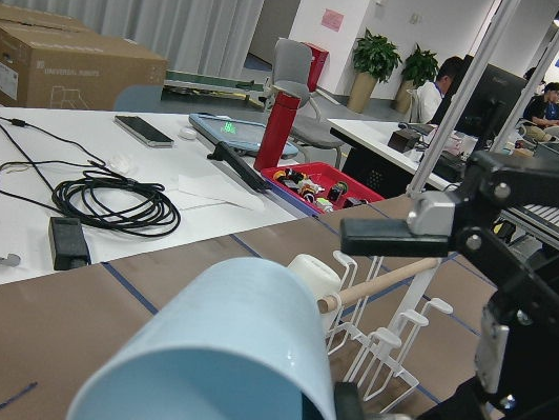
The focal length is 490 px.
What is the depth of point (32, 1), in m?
3.078
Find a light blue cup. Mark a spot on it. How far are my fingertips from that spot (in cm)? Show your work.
Where the fingertips would meet: pixel (336, 411), depth ~ 16.0 cm
Light blue cup: pixel (210, 379), depth ~ 17.3 cm
Ahead = object depth - fingertip depth = 17.3 - 16.0 = 1.3 cm
Right of the fingertips ~ -4.4 cm
Down from the fingertips ~ -0.7 cm
Straight-line distance = sqrt(ahead**2 + right**2 + down**2) = sqrt(1.3**2 + (-4.4)**2 + (-0.7)**2) = 4.6 cm
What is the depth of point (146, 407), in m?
0.153
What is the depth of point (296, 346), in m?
0.136
